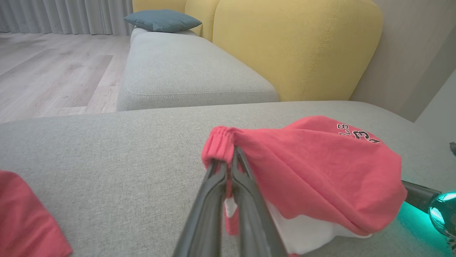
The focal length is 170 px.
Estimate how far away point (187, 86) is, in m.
0.541
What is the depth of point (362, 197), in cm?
15.0
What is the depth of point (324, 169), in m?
0.148
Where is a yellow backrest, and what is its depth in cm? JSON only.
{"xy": [304, 40], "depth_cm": 58.5}
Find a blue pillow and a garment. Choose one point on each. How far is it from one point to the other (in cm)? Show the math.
Blue pillow: pixel (160, 20), depth ≈ 131.1 cm
Garment: pixel (325, 167), depth ≈ 14.9 cm
Difference in the image plane ≈ 109.2 cm
Depth difference = 131.1 - 14.9 = 116.2 cm
Total distance = √(difference in the image plane² + depth difference²) = √(109.2² + 116.2²) = 159.5 cm
